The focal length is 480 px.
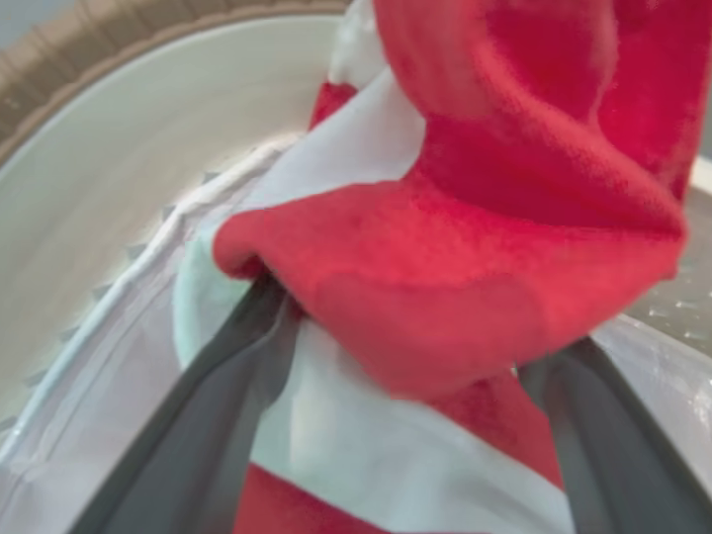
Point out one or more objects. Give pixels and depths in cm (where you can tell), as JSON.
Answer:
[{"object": "bunched red-and-white garment", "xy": [489, 288]}, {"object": "basket", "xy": [53, 190], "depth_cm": 11.1}]

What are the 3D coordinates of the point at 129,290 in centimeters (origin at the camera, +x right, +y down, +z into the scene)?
(-6.5, 0.7, 14.1)

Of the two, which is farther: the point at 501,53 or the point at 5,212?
the point at 5,212

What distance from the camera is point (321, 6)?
0.095 m

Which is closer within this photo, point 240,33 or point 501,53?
point 501,53

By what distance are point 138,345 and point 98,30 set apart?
9.1 cm

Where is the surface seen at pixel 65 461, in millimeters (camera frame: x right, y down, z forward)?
(-85, 57, 144)

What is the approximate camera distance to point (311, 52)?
4.20 inches

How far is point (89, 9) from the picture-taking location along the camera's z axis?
91 mm

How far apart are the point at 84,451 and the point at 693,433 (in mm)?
179

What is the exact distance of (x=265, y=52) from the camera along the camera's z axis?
10.6 cm

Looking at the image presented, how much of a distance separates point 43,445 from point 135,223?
0.226ft

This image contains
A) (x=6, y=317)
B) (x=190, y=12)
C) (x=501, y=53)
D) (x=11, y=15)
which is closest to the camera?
(x=501, y=53)

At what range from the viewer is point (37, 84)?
0.096 m

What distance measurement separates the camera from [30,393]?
0.131 m

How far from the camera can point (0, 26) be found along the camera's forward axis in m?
0.261

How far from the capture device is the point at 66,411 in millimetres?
140
